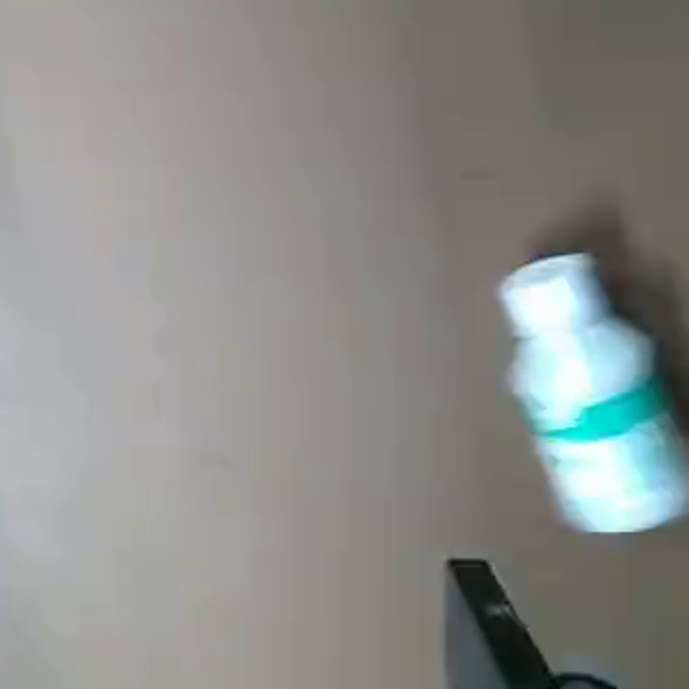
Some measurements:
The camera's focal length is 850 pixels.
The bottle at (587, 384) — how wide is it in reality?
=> 46 mm
